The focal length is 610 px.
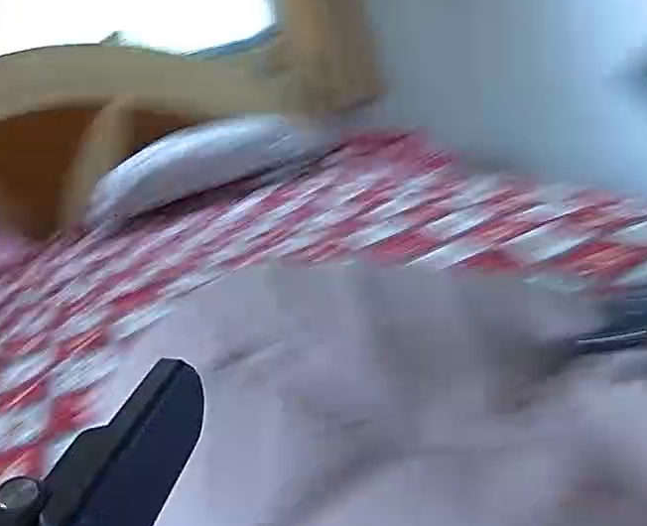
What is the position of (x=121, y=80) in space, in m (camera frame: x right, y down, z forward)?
(-0.556, -0.466, 1.537)

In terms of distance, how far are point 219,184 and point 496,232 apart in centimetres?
76.8

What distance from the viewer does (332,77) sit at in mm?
1708

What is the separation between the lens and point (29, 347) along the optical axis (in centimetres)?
78.1

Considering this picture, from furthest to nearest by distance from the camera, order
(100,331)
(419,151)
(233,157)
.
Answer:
1. (419,151)
2. (233,157)
3. (100,331)

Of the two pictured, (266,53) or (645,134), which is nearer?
(645,134)

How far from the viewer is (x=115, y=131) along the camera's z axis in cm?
156.0

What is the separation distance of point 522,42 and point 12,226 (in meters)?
1.56

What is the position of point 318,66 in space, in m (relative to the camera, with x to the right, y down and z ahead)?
(-0.025, -0.551, 1.682)

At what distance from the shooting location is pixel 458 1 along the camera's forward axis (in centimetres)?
186.0

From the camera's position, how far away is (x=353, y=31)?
1.70m

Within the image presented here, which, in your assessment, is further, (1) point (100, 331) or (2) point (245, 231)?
(2) point (245, 231)

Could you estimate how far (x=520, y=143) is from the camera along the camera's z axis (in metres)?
1.89

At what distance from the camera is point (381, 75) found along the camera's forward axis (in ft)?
5.88

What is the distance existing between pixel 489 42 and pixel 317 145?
0.79 meters

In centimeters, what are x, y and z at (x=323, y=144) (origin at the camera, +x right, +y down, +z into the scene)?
(-0.4, -27.6, 142.4)

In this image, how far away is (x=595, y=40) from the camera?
4.706 feet

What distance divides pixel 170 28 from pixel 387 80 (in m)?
0.70

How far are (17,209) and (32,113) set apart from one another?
0.25 metres

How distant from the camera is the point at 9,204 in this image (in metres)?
1.49

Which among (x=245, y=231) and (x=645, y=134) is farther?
(x=645, y=134)

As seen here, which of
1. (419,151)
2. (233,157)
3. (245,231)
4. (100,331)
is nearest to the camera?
(100,331)

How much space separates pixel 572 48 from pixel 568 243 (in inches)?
43.61
